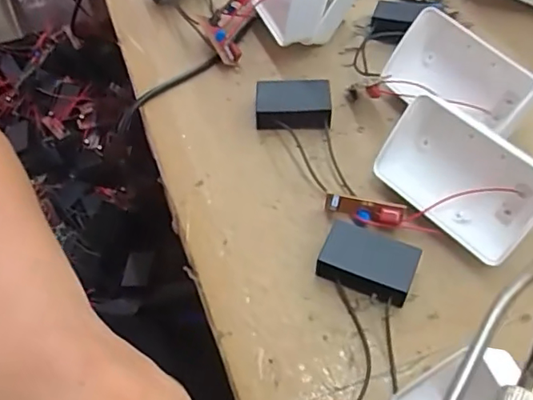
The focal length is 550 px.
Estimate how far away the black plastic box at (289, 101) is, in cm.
36.6
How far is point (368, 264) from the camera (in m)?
0.29
